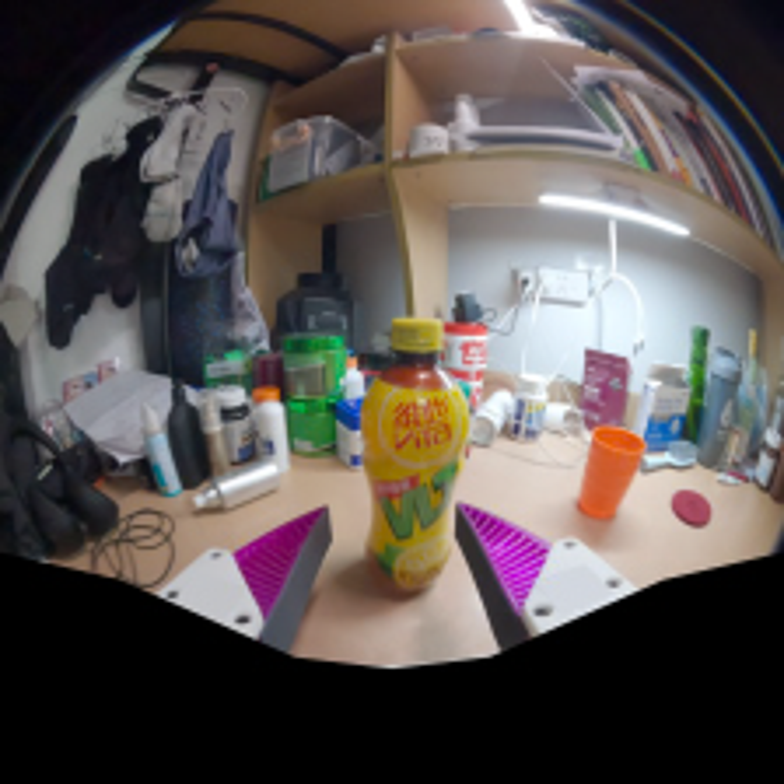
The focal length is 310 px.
Input: Distance of the green tin at pixel [309, 390] from the lens?
Output: about 414 millimeters
Input: Which is the far one, the yellow drink bottle at pixel [418, 460] or the orange cup at pixel [614, 474]?
Output: the orange cup
Input: Before I do anything, I need to know how wide the yellow drink bottle at pixel [418, 460] is.
Output: about 58 millimeters
